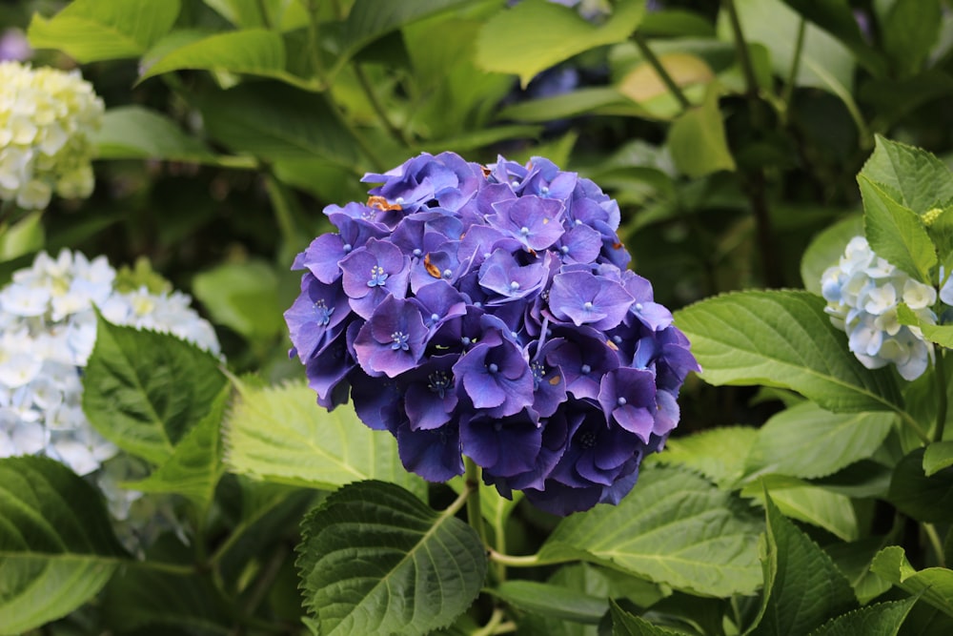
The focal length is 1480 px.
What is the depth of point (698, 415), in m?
1.012
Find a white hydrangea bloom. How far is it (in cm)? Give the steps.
Pixel: (876, 309)
Opposite edges: (843, 254), (922, 374)
Apparent size = sqrt((922 - 843)**2 + (374 - 254)**2) = 144 px
Actual size ~ 6.3 cm
Distance from the camera = focal length * actual size / apparent size = 1480 * 6.3 / 144 = 64.8 cm
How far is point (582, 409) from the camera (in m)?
0.591
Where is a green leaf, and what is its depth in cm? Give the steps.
Pixel: (783, 350)
Opposite edges: (677, 312), (902, 398)
Apparent size = sqrt((902 - 677)**2 + (398 - 312)**2) = 241 px
Actual size ~ 11.1 cm
Distance from the camera = focal length * actual size / apparent size = 1480 * 11.1 / 241 = 68.2 cm
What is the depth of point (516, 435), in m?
0.580
